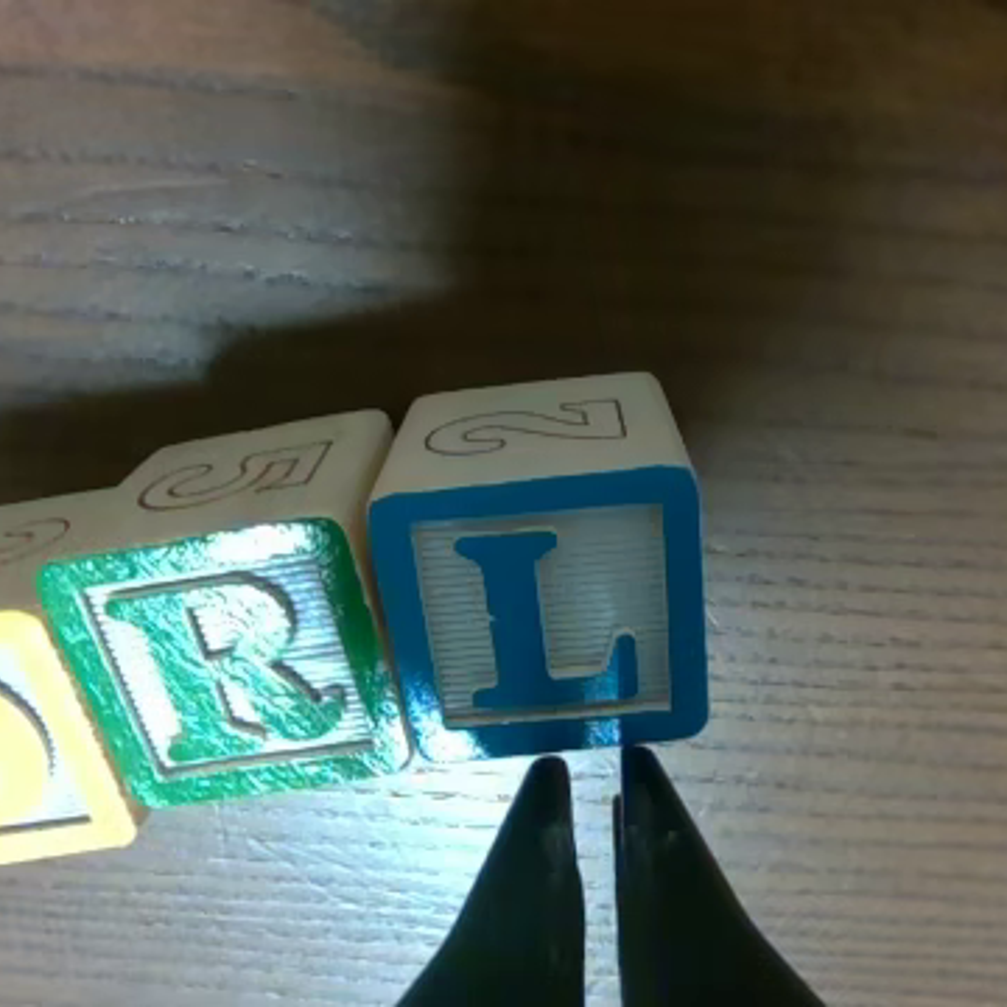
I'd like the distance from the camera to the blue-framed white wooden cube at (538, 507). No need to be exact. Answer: About 8 cm from the camera.
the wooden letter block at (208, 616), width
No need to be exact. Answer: Looks like 3 cm.
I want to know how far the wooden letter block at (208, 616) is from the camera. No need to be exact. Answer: Its depth is about 8 cm.
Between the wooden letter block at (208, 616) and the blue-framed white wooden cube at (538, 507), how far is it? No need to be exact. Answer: About 3 cm apart.
